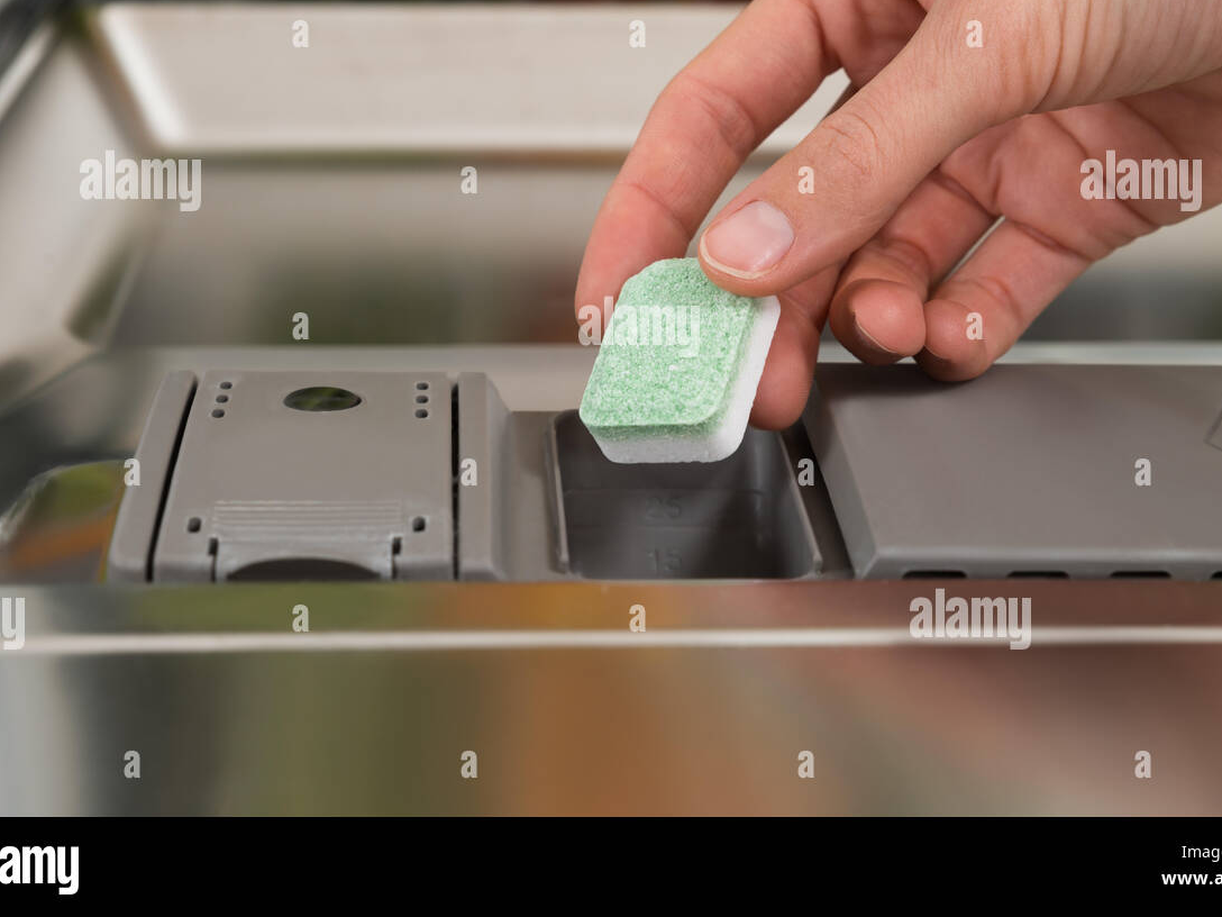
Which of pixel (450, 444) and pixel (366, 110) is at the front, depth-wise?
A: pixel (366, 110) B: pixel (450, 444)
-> B
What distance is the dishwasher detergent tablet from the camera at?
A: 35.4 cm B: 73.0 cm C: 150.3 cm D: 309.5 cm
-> A
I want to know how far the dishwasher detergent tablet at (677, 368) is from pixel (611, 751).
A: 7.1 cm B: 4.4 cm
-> A
